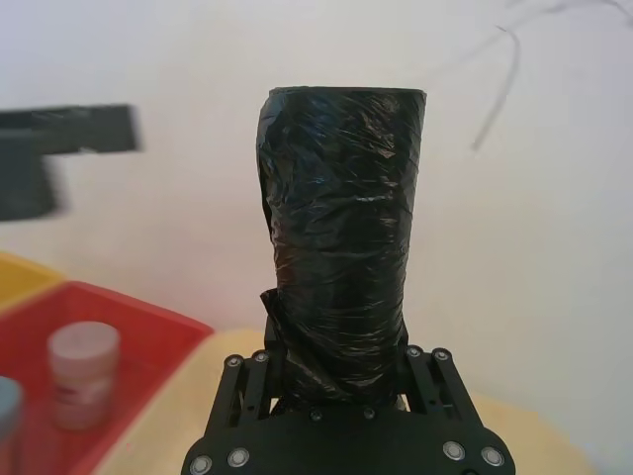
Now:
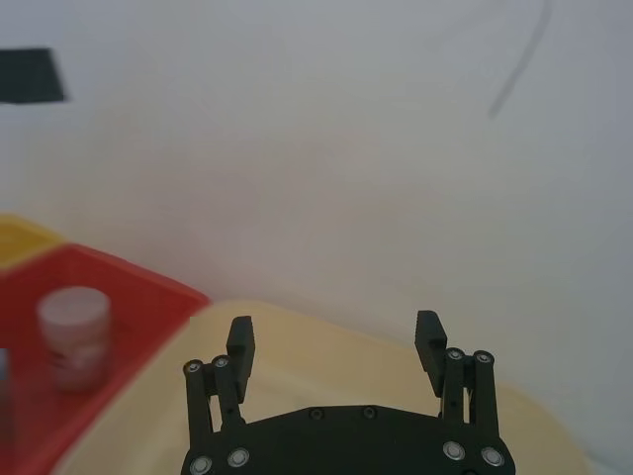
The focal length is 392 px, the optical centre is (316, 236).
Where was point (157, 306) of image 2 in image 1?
[161, 339]
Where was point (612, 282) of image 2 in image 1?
[590, 299]
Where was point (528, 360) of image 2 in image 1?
[520, 379]
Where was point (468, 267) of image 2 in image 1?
[459, 291]
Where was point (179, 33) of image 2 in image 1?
[184, 80]
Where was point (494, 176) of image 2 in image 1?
[478, 206]
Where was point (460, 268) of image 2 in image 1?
[451, 292]
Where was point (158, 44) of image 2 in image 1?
[164, 90]
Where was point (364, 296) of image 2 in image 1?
hidden
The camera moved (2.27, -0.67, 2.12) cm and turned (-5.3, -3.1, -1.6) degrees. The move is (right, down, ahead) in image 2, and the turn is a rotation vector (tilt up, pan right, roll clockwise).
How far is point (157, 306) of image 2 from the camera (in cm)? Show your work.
In image 1: (161, 339)
Lens distortion: small
With the camera's turn undone = (161, 339) rotated by (5.3, 3.1, 1.6) degrees = (186, 296)
Parallax in x = 186 - 157 = 29 px
Pixels from centre = 186 - 316 = -130 px
Depth = (focal length · move right - pixels from centre · move ahead) / parallax = (392 · 2.27 - (-130) · 2.12) / 29 = (889.84 - (-275.6)) / 29 = 1165.44 / 29 = 40.2 cm
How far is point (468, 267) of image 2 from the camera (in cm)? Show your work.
In image 1: (459, 291)
Lens distortion: small
With the camera's turn undone = (459, 291) rotated by (5.3, 3.1, 1.6) degrees = (481, 259)
Parallax in x = 481 - 468 = 13 px
Pixels from centre = 481 - 316 = 165 px
Depth = (focal length · move right - pixels from centre · move ahead) / parallax = (392 · 2.27 - 165 · 2.12) / 13 = (889.84 - 349.8) / 13 = 540.04 / 13 = 41.5 cm
